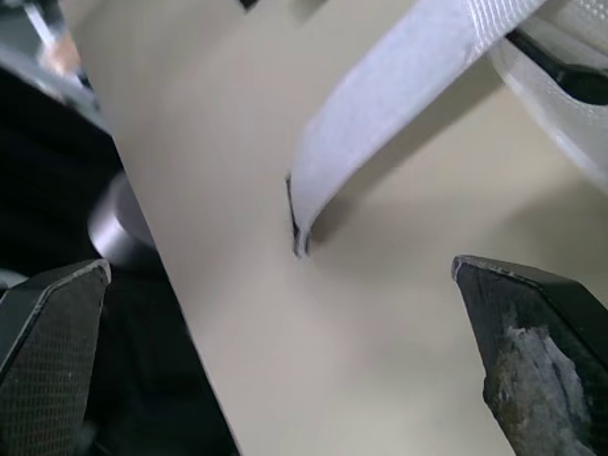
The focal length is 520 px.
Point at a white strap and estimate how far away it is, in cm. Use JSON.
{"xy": [472, 5], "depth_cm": 11.8}
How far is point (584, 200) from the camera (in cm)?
12.5
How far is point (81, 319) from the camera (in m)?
0.09
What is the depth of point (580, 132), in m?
0.13
